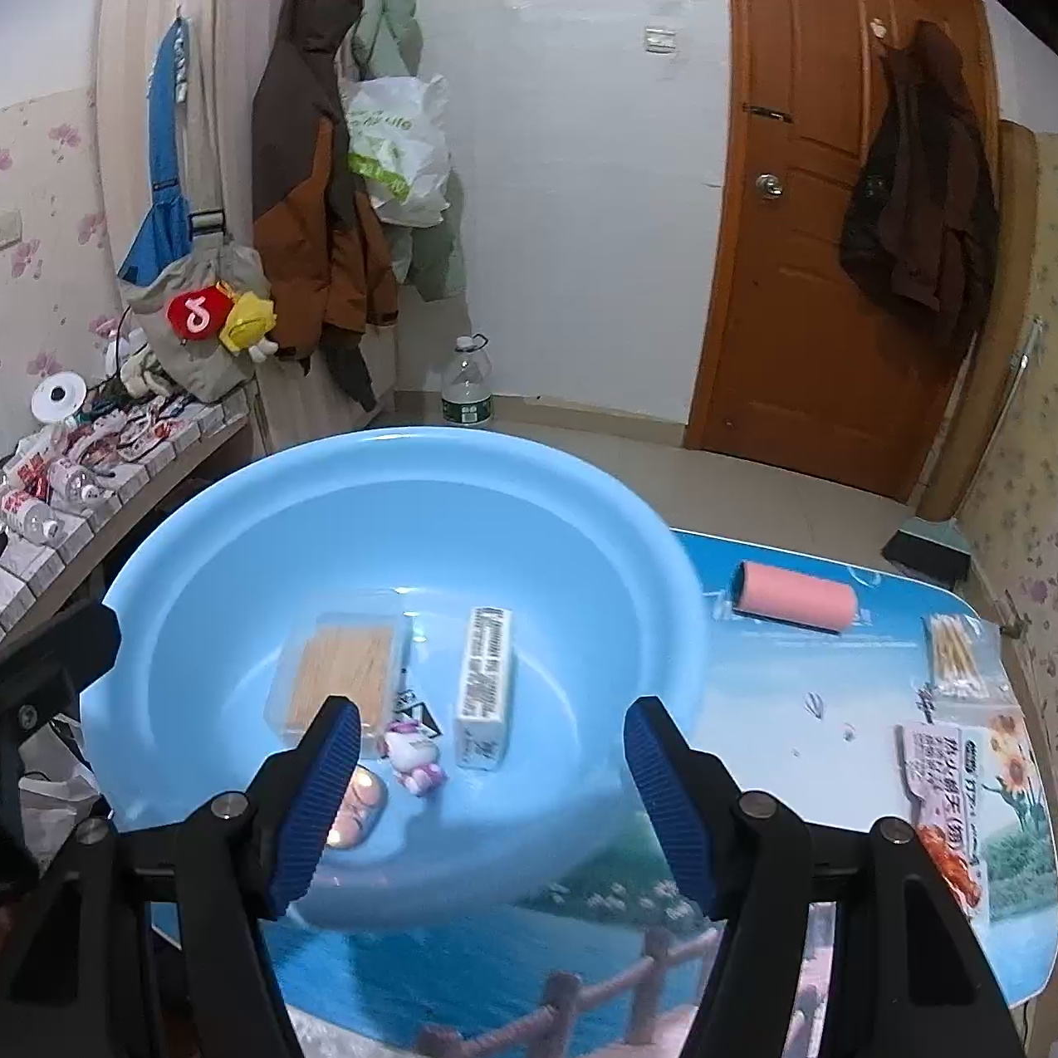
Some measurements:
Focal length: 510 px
Pulling the pink roller to centre it in the picture: is the leading edge its right or left side?
left
Moving the pink roller which way, right or left, would make it more off-centre in the picture?
right
